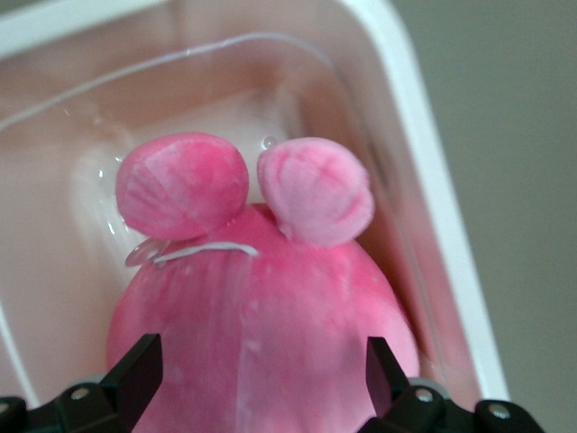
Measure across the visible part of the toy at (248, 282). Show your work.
True span ≈ 13.7 cm
Edge pixels: (131, 282), (387, 282)
Span in the image = 387 - 131 = 256 px
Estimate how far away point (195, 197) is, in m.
0.173
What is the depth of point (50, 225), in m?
0.228
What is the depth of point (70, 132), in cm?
22.4
